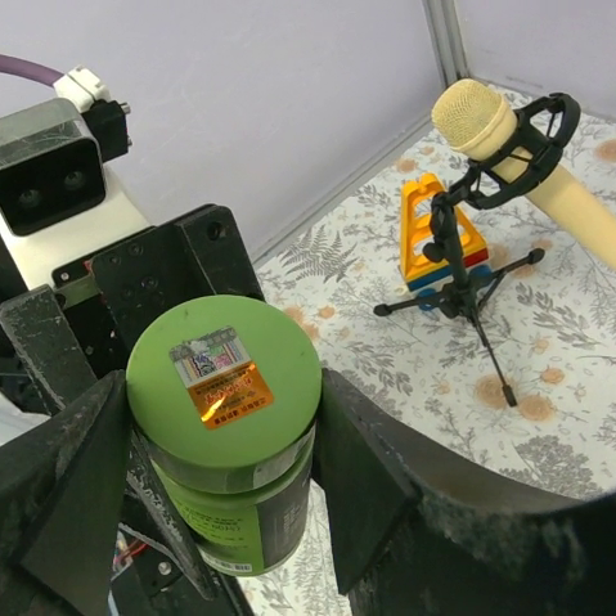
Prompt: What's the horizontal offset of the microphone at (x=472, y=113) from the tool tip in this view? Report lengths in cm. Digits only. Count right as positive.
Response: +17.9

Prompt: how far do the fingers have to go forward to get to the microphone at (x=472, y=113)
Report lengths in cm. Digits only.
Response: 28.7

